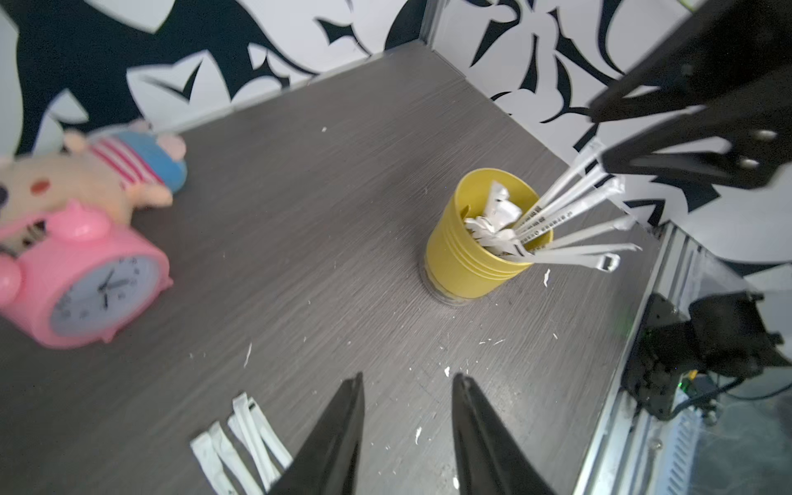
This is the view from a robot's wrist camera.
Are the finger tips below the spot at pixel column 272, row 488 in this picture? No.
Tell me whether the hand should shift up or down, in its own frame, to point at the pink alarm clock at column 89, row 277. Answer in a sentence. It's down.
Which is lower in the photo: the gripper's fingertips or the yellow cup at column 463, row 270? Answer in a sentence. In the photo, the gripper's fingertips appear lower than the yellow cup at column 463, row 270.
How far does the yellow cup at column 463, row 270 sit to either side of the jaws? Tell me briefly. From here, 6.8 cm right.
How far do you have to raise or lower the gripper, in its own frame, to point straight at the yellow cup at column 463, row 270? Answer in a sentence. Move 8.5 cm down.
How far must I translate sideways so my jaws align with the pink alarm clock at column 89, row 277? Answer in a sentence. It's 27.5 cm left.
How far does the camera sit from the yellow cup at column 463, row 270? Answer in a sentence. It's about 31.3 cm away.
